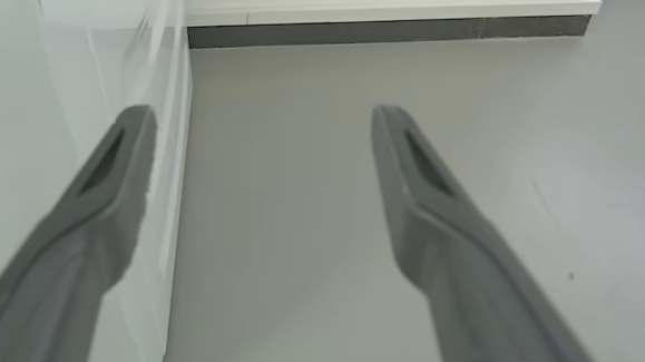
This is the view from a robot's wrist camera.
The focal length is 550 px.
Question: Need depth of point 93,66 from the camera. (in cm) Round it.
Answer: I'd estimate 28 centimetres.

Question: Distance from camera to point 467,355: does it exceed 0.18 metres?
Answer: No

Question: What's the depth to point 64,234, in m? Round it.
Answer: About 0.08 metres.

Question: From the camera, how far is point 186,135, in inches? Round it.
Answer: It's roughly 30 inches from the lens.

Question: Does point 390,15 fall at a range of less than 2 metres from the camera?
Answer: Yes

